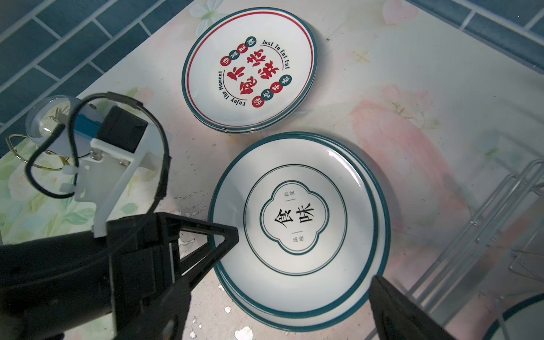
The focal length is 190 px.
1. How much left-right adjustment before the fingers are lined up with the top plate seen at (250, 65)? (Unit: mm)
37 millimeters left
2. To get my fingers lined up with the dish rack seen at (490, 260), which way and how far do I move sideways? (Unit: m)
0.220 meters right
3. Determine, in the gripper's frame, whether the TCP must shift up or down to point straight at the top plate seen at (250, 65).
up
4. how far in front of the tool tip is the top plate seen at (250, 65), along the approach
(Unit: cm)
around 27.9 centimeters
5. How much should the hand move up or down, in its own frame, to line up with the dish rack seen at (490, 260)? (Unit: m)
0.070 meters down
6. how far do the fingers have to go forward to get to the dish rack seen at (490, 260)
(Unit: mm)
around 75 millimeters
